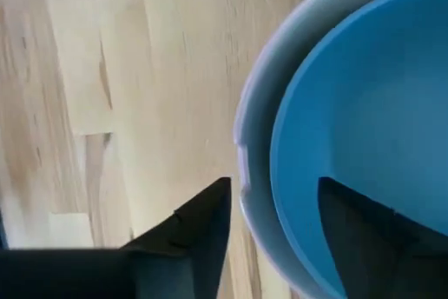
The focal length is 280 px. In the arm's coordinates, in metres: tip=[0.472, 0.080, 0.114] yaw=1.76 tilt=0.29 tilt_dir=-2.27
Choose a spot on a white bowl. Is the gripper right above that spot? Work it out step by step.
White bowl: pixel (333, 0)
Spot straight below the gripper: (283, 171)
Error right in the image ≈ 0.021 m
Error up in the image ≈ 0.078 m
Image right, in the arm's axes = (cos(yaw), sin(yaw)) = (cos(1.76), sin(1.76)) = (-0.188, 0.982)
Image up, in the arm's axes = (-sin(yaw), cos(yaw)) = (-0.982, -0.188)
Move = error right * image right + error up * image up = 0.021 * (-0.188, 0.982) + 0.078 * (-0.982, -0.188) = (-0.081, 0.006) m
Target = tip + move = (0.472, 0.080) + (-0.081, 0.006) = (0.391, 0.086) m
Distance to move = sqrt((-0.081)^2 + 0.006^2) = 0.081 m
Lined up (within 0.02 m)? 0.081 >= 0.02, so no
